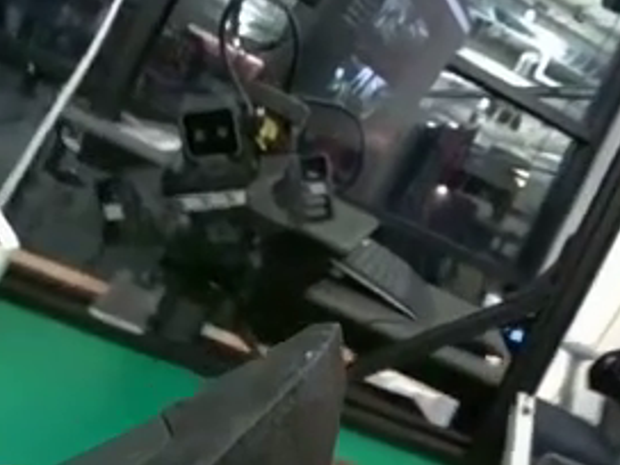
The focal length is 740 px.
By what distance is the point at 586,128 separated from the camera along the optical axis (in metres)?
2.937

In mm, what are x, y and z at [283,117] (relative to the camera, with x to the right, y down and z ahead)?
(-20, -104, 686)

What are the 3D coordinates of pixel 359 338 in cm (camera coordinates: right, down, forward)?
(7.4, 15.2, 107.1)

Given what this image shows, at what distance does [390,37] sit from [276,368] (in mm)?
1180

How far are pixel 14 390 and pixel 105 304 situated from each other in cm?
20.3

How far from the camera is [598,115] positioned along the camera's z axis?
2922 millimetres

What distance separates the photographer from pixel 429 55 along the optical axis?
4.636ft

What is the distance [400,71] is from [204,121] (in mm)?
780

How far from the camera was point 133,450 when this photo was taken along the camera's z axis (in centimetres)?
7.4

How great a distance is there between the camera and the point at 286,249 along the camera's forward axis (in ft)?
3.421

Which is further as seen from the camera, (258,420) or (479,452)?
(479,452)

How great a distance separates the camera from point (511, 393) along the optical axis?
0.803m

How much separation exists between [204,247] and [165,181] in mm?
148

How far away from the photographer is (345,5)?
103.2 centimetres

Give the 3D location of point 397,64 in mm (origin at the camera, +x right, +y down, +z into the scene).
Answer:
(160, -300, 1317)

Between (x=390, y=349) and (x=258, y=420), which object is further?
(x=390, y=349)

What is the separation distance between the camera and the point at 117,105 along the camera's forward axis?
110.7 cm

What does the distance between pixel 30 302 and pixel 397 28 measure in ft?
2.390

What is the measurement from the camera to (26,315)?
0.749 meters

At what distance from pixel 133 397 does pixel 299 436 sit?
605 millimetres
